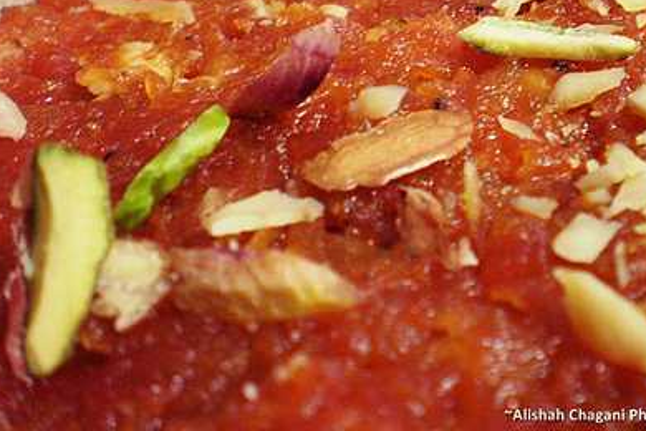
which of the sliced almond seen at (257, 285) and the chopped pistachio seen at (545, 40) does the camera see from farther away
Use a full sentence. Comparing the chopped pistachio seen at (545, 40) and the sliced almond seen at (257, 285), the more distant object is the chopped pistachio.
What's the biggest dimension of the chopped pistachio seen at (545, 40)? Roughly is fine. Use a full sentence. The real-world length of the chopped pistachio seen at (545, 40) comes to approximately 2 cm.
